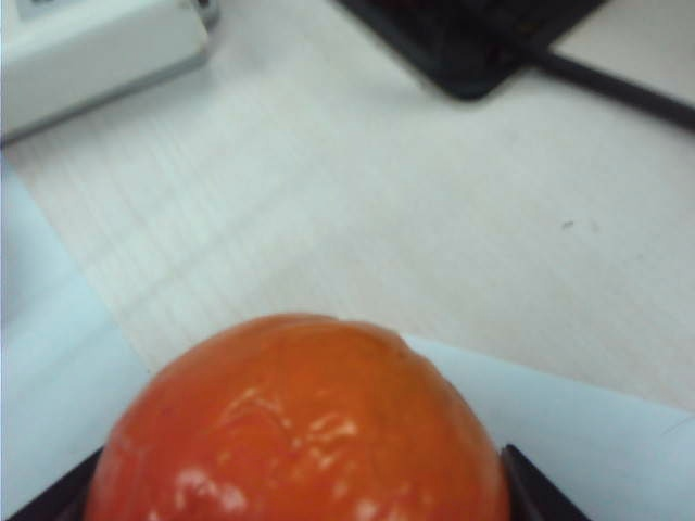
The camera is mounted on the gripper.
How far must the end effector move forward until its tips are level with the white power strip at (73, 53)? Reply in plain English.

Projected onto the approach axis, the distance from the fingertips to the white power strip at (73, 53) comes to 0.108 meters.

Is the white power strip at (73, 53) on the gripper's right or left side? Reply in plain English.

Horizontally, the white power strip at (73, 53) is offset from the gripper to the left.

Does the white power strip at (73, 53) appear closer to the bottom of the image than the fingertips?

No.

